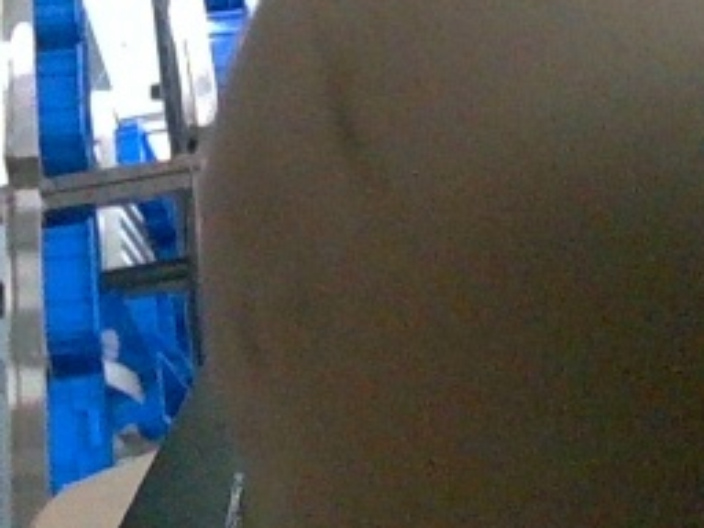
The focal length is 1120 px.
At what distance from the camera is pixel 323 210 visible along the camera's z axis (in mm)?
63

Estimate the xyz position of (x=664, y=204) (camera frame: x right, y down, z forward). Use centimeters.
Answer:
(1.5, -0.3, 5.5)

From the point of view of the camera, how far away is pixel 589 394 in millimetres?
57

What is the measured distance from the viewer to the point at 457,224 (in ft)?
0.190

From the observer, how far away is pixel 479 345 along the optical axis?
5.9 cm

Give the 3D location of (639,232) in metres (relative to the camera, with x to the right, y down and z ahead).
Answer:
(0.014, -0.002, 0.055)

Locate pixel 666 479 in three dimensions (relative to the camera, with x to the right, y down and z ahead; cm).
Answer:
(1.5, 1.0, 5.7)

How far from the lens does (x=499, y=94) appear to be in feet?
0.187

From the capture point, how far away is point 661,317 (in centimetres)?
5.6

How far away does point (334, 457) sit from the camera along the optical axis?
65 mm

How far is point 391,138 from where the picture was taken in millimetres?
60

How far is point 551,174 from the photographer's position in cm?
5.6
